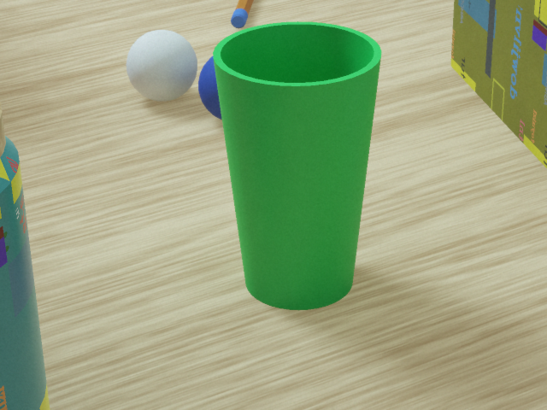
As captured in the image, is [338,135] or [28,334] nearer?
[28,334]

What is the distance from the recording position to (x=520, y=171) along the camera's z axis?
2.184ft

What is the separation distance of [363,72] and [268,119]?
0.041m

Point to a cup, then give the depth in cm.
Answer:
(297, 154), 51.4 cm

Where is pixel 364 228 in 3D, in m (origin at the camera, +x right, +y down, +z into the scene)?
(0.042, 0.011, 0.618)

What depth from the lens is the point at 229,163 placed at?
542 millimetres

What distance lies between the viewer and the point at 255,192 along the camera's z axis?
1.745 ft

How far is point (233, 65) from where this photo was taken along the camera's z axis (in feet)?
1.787

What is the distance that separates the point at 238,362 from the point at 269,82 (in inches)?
4.43

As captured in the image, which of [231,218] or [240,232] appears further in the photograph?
[231,218]

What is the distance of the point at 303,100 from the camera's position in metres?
0.501

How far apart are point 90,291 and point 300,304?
93mm

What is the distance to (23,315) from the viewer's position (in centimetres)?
43.6

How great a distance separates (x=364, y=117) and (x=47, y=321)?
15.8cm

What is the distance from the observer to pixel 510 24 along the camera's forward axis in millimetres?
687

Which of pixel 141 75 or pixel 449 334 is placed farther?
pixel 141 75

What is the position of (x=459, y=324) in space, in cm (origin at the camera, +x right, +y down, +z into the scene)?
(7.7, 4.9, 54.7)

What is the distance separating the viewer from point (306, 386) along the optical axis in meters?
0.512
